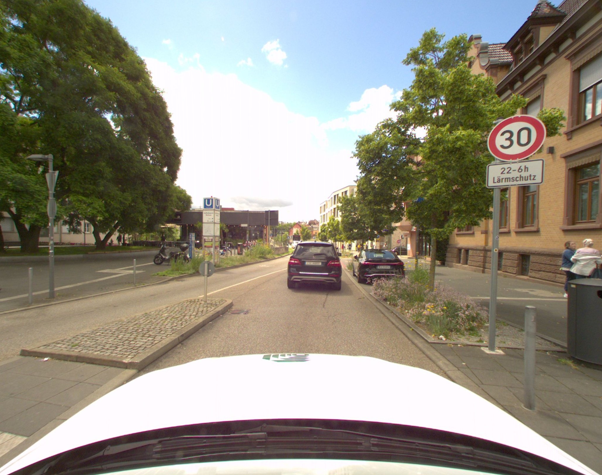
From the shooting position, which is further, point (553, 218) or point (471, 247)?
point (471, 247)

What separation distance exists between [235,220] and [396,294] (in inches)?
1146

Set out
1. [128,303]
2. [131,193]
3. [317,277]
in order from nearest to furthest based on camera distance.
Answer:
[128,303] → [317,277] → [131,193]

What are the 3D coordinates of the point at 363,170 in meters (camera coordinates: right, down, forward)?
(1.54, -1.64, 7.34)

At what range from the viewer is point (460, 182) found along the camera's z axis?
6.24 m

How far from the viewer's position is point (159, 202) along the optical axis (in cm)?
2002

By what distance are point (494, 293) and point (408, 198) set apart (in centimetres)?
532

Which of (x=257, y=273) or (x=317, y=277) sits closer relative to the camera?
(x=317, y=277)

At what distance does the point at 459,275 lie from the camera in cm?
1494

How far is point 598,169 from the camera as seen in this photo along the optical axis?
9.65 metres

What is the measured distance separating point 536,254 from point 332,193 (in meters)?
64.9

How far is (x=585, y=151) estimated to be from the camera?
10.2 meters

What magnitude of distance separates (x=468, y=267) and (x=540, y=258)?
229 inches

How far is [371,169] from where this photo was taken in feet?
22.8

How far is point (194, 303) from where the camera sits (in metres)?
6.71

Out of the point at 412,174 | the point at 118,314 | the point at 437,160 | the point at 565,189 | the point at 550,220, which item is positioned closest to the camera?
the point at 437,160

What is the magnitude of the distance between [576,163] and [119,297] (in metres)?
15.6

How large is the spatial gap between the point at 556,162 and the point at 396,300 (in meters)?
9.59

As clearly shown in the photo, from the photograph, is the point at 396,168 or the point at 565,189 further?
the point at 565,189

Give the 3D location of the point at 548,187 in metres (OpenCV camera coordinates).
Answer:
(9.58, -1.91, 11.89)

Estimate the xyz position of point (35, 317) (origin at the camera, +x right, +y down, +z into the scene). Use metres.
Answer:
(-5.79, 1.72, 5.78)

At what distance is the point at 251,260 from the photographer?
2102cm

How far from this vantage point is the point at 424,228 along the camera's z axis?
231 inches
